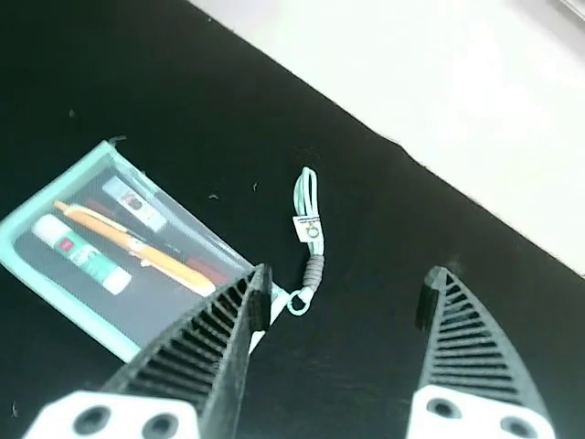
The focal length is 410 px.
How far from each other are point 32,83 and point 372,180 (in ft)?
1.204

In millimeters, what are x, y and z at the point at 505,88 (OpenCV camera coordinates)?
(224, -146, 458)

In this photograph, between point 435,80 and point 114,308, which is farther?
point 435,80

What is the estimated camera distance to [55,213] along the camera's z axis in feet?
1.156

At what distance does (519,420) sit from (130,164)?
39.0 centimetres

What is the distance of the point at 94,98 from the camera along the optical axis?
15.91 inches

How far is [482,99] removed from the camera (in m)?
0.478

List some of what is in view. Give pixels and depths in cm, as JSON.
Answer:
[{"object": "pouch", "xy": [101, 248], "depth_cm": 35.6}, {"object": "strap", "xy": [310, 220], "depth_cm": 44.1}]

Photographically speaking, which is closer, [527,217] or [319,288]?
[319,288]

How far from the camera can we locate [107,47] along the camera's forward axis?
0.430m

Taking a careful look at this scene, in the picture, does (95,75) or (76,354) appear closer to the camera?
(76,354)

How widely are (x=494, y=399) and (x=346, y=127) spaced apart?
465mm

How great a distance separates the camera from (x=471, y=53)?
43.6 centimetres

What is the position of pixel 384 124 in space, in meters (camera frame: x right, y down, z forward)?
(0.105, -0.122, 0.532)

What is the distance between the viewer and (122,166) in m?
0.390

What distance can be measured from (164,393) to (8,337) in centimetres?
30.0

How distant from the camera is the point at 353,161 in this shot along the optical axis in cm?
50.3

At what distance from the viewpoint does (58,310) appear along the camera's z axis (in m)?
0.327
